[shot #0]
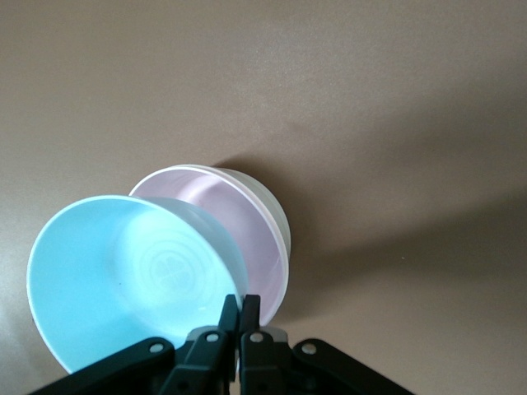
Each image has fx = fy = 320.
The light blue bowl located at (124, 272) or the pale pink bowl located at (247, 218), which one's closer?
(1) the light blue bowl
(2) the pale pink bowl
(1)
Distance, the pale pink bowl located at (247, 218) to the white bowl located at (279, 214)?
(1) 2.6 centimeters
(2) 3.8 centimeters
(1)
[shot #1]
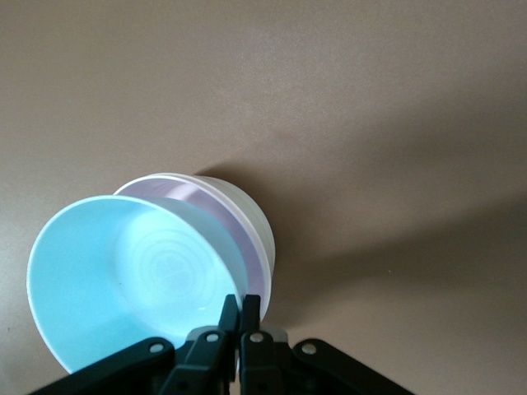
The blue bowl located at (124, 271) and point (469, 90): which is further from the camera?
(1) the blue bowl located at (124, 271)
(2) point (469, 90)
(1)
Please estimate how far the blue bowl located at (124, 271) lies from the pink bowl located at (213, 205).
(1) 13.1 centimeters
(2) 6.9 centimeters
(2)
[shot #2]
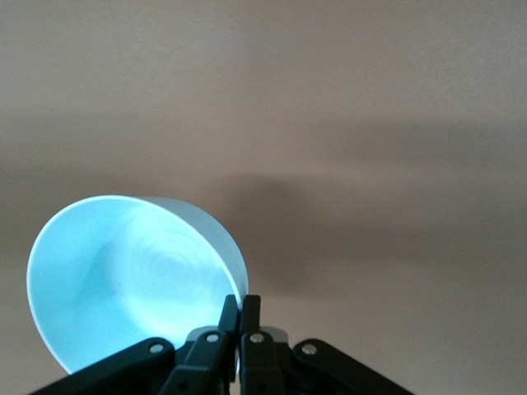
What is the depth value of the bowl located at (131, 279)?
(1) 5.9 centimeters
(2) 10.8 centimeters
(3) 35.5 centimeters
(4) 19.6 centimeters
(4)
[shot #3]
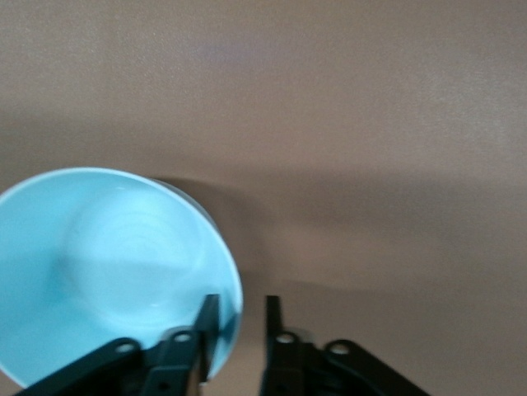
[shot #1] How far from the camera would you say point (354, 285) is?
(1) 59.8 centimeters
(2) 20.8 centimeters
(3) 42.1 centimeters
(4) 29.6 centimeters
(2)
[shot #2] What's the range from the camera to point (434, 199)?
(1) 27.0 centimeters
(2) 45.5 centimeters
(1)
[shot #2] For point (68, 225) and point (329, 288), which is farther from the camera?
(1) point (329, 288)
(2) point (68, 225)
(1)
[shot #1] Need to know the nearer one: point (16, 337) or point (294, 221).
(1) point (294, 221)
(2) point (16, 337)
(1)
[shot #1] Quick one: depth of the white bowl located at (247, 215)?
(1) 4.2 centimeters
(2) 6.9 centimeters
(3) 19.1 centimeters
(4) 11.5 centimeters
(3)
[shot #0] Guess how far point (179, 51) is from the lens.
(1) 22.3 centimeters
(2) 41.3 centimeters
(1)
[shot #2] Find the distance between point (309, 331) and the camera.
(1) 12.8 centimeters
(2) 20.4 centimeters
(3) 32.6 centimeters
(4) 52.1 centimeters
(3)
